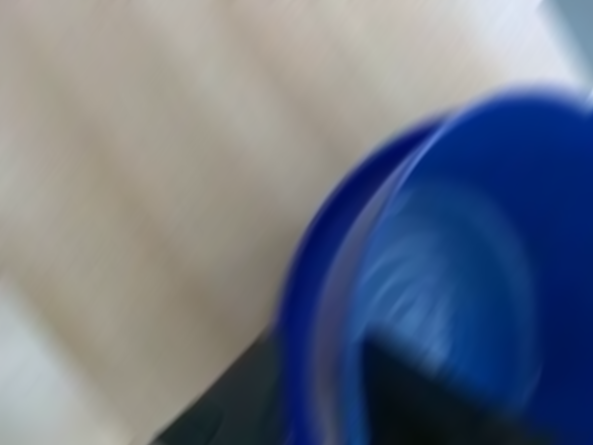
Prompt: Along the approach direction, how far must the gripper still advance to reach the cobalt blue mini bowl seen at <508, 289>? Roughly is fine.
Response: Around 6 cm to go.

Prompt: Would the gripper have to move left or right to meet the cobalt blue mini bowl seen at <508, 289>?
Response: That's right.

